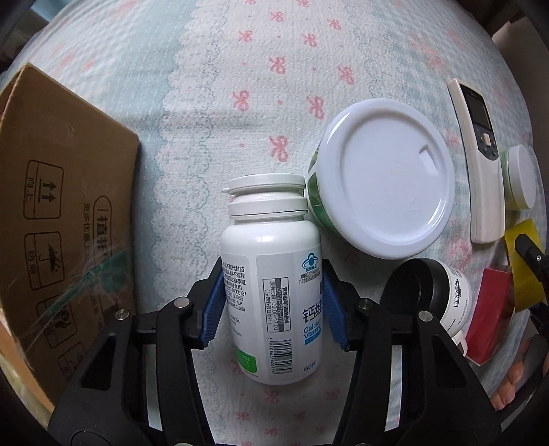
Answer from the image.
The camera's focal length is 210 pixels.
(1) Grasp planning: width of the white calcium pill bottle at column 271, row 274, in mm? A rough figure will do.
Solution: 45 mm
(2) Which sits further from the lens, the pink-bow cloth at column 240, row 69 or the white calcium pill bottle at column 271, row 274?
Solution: The pink-bow cloth
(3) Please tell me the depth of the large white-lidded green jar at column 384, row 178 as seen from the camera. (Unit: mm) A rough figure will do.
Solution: 74 mm
